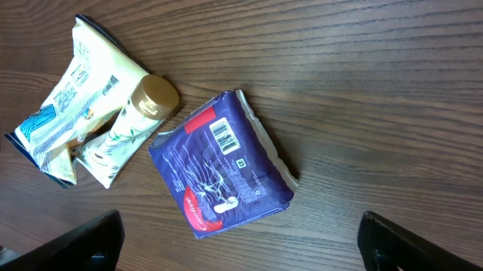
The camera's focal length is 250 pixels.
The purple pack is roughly 4.9 inches across.
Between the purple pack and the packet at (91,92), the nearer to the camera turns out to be the purple pack.
